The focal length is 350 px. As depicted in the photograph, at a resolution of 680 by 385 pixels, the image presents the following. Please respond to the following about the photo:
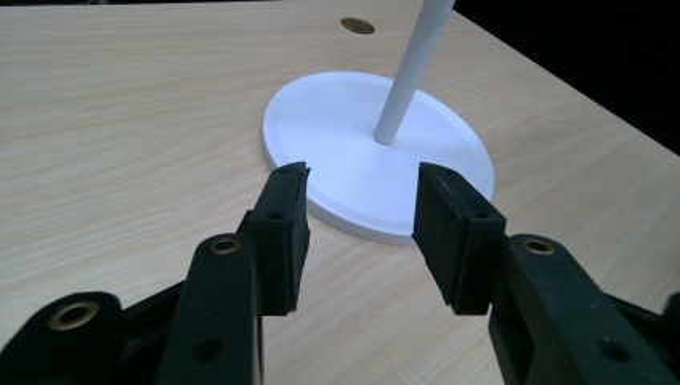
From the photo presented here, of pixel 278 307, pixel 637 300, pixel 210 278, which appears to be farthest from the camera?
pixel 637 300

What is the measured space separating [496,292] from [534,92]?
19.21 inches

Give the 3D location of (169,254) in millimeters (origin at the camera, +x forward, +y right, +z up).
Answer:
(206, -102, -37)

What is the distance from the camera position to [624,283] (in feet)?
0.909

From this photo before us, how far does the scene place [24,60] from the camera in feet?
0.944

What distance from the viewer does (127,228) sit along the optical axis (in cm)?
21.1

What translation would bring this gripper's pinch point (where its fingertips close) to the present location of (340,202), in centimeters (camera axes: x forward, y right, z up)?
(13.7, -0.9, -0.5)

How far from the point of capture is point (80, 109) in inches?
10.45

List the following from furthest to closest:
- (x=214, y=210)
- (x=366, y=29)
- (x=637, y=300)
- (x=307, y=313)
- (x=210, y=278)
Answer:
1. (x=366, y=29)
2. (x=637, y=300)
3. (x=214, y=210)
4. (x=307, y=313)
5. (x=210, y=278)

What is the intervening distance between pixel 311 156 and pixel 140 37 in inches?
9.14

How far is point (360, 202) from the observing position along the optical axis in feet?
0.831

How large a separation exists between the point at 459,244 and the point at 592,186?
0.360 m

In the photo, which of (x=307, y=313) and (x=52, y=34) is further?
(x=52, y=34)

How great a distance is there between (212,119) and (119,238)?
126 mm

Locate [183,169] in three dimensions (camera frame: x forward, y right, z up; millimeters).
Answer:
(251, -113, 17)

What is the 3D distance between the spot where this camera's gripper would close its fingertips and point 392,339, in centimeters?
12.6

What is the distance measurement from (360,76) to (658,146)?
40.8cm

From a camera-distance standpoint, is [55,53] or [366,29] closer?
[55,53]

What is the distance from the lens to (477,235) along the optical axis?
0.258 feet

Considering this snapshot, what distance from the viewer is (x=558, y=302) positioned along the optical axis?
0.190 ft

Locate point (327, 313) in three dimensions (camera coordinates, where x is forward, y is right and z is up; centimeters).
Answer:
(20.5, -0.7, -7.1)

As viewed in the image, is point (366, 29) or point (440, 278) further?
point (366, 29)

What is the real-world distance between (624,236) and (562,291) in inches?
13.31

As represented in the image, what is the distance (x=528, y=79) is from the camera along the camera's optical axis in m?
0.499

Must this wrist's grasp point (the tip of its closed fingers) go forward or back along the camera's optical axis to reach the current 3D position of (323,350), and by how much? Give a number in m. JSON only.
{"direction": "forward", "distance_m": 0.079}

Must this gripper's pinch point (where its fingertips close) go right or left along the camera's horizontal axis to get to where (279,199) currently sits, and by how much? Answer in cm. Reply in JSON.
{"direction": "left", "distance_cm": 2.5}

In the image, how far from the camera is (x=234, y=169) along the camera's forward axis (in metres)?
0.262
